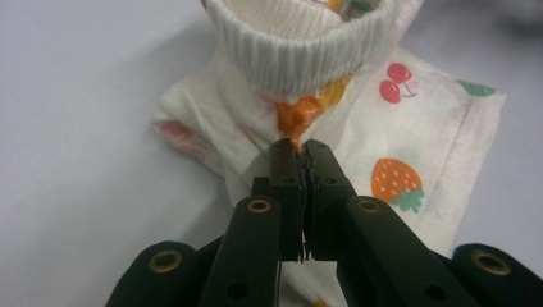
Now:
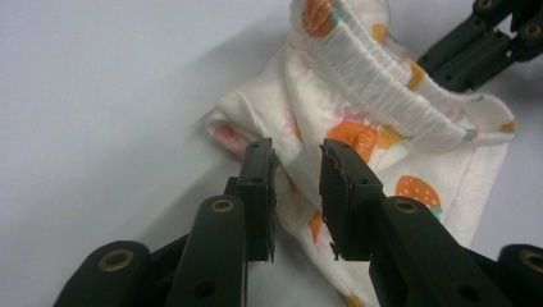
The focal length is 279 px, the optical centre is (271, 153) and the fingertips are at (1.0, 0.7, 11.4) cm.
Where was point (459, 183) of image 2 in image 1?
[444, 161]
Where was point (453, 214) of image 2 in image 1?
[437, 196]
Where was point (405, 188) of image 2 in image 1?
[382, 172]
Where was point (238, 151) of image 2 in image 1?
[188, 148]
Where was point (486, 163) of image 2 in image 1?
[476, 135]
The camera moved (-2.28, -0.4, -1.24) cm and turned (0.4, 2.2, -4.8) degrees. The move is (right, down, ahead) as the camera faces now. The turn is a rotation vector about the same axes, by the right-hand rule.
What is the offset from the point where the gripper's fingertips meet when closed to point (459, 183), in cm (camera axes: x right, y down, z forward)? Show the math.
Match in image 1: (444, 161)
Lens distortion: small
Corrected for the turn = (444, 161) rotated by (-0.4, -2.2, 4.8) degrees = (428, 176)
Parallax in x = 428 - 459 = -31 px
Pixels from centre = 428 - 271 = 157 px
Depth = (focal length · move right - pixels from centre · move ahead) / parallax = (279 · (-2.28) - 157 · (-1.24)) / (-31) = (-636.12 - (-194.68)) / (-31) = -441.44 / (-31) = 14.2 cm
Right of the camera = (x - centre x) · depth / focal length = (459 - 271) · 14.2 / 279 = 9.6 cm
Down from the camera = (y - centre y) · depth / focal length = (183 - 153) · 14.2 / 279 = 1.5 cm
Offset = (right, down, depth) - fingertips = (9.6, 1.5, 14.2) - (1.0, 0.7, 11.4) = (8.6, 0.8, 2.8) cm
Would closing now pinch that exact spot? no
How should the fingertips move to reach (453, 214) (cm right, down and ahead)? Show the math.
Match in image 1: (437, 196)
Lens distortion: small
Corrected for the turn = (437, 196) rotated by (-0.4, -2.2, 4.8) degrees = (419, 210)
Parallax in x = 419 - 453 = -34 px
Pixels from centre = 419 - 271 = 148 px
Depth = (focal length · move right - pixels from centre · move ahead) / parallax = (279 · (-2.28) - 148 · (-1.24)) / (-34) = (-636.12 - (-183.52)) / (-34) = -452.6 / (-34) = 13.3 cm
Right of the camera = (x - centre x) · depth / focal length = (453 - 271) · 13.3 / 279 = 8.7 cm
Down from the camera = (y - centre y) · depth / focal length = (214 - 153) · 13.3 / 279 = 2.9 cm
Offset = (right, down, depth) - fingertips = (8.7, 2.9, 13.3) - (1.0, 0.7, 11.4) = (7.7, 2.2, 1.9) cm
Would closing now pinch that exact spot? no
